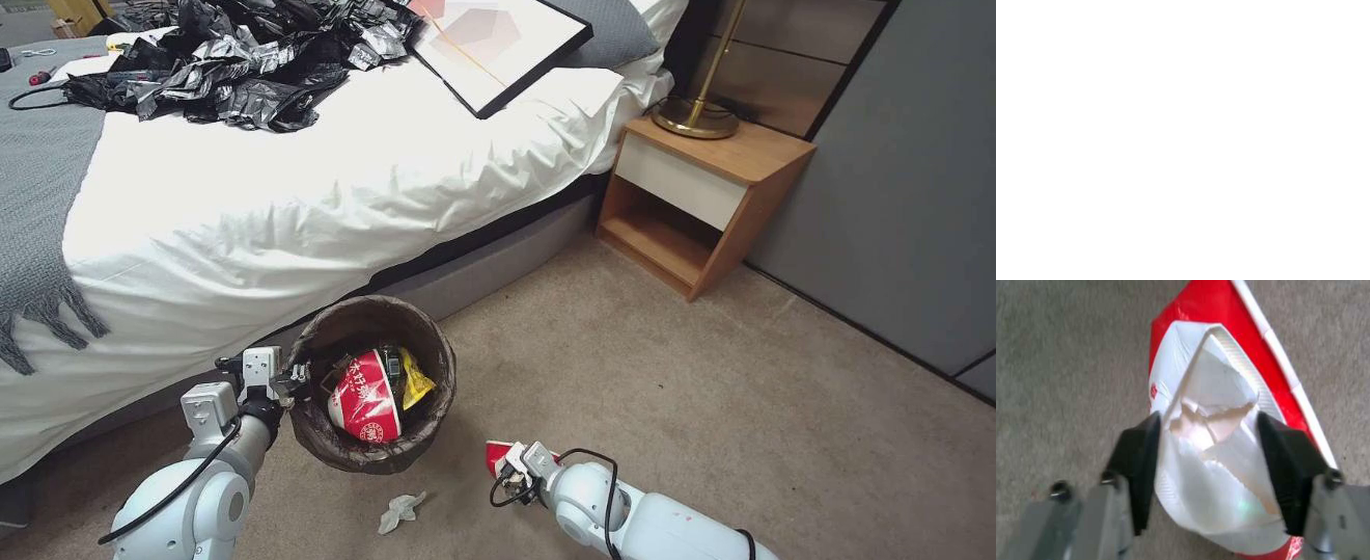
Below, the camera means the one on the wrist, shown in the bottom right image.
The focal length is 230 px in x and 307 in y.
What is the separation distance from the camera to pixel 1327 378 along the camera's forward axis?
16.7cm

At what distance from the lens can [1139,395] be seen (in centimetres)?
15.7

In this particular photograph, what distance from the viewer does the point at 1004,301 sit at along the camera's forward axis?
15.1cm

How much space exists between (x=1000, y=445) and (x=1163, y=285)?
13.2 cm

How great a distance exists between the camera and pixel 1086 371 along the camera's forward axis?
15.4 centimetres

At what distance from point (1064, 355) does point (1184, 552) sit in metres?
0.129

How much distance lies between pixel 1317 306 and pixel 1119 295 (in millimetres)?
144

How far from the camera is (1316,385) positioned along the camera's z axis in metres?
0.166

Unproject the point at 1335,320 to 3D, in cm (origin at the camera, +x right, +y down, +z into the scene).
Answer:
(11.6, -5.7, 17.0)

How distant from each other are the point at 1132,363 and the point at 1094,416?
0.037 metres

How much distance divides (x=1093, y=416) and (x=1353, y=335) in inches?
7.75

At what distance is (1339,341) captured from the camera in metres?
0.169

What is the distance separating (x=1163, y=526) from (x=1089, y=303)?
12.4cm

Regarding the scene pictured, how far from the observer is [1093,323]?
155 mm

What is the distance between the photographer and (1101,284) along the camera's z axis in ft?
0.513

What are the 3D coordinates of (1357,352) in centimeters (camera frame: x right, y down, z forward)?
(13.4, -3.9, 17.0)

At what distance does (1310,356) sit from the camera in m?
0.167

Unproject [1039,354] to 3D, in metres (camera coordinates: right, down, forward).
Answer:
(-0.093, -0.032, 0.152)
